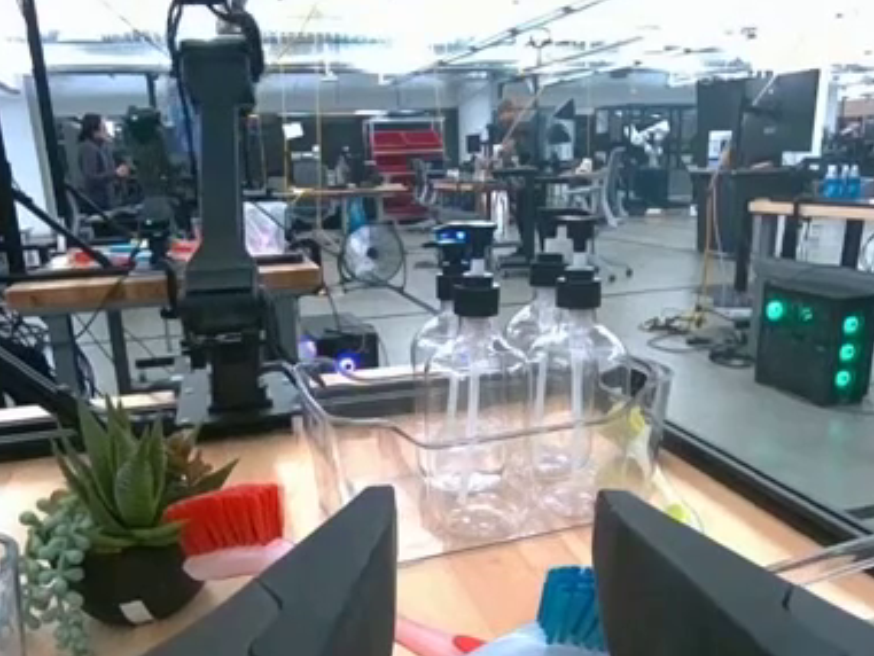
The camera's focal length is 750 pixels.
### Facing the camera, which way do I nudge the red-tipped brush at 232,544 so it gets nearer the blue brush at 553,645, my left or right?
left

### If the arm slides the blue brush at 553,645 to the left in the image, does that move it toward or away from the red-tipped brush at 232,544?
toward

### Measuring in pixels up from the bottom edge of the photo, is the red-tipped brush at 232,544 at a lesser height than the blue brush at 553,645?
no

